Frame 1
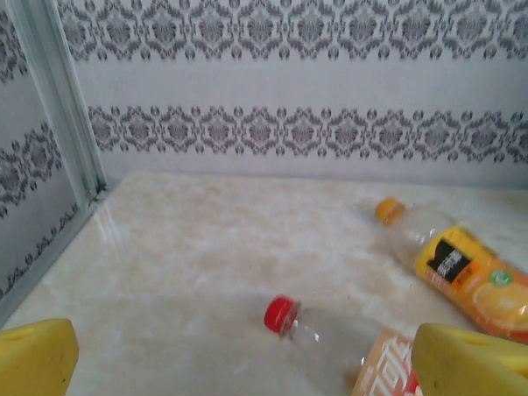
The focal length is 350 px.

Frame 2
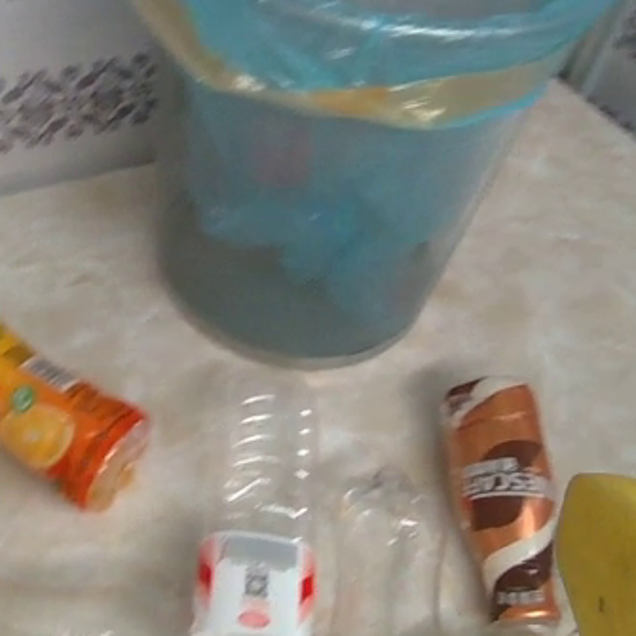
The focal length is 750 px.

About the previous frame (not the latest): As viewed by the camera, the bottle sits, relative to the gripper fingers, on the right.
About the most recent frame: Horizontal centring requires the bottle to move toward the right.
